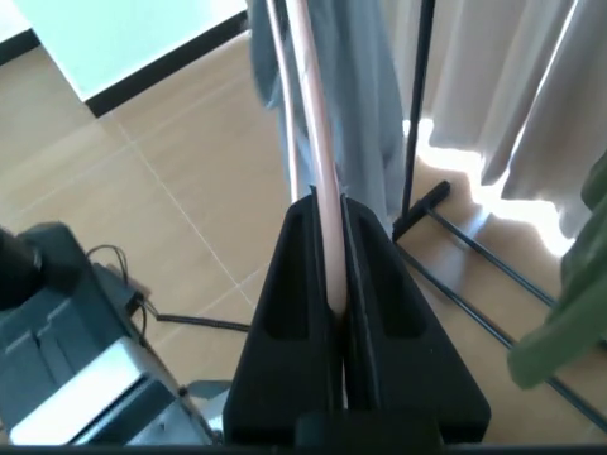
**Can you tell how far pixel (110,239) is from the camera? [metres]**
It's about 1.330 m away.

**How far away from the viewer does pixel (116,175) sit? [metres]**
Roughly 1.459 m.

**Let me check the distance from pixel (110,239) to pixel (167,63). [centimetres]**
Approximately 78.5 cm.

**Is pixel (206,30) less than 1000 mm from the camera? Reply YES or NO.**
NO.

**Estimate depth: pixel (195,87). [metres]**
The depth is 1.585 m.

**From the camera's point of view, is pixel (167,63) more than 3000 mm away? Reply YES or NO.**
NO.

